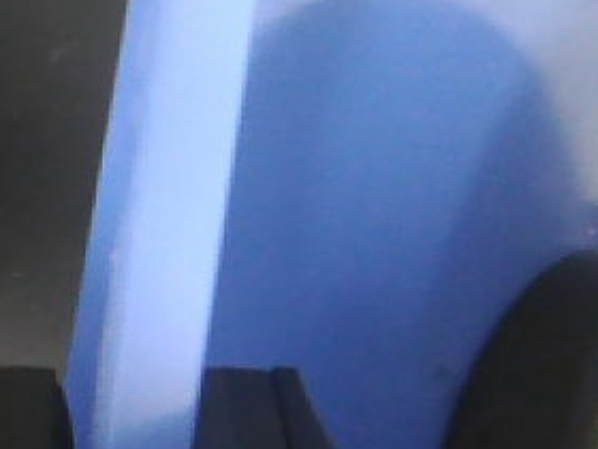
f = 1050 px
Which is the closer of the two, point [120, 75] or point [20, 202]?
Point [120, 75]
Given 8 inches, is point [75, 129] nearer the camera than that? Reply YES or NO.
NO
Next: point [306, 428] or point [248, 328], which is closer to the camera?
Point [306, 428]
Tell me the distance from the viewpoint to point [142, 9]. Report lengths in inches.
4.3 inches
distance from camera to point [69, 13], in inches?
14.5 inches
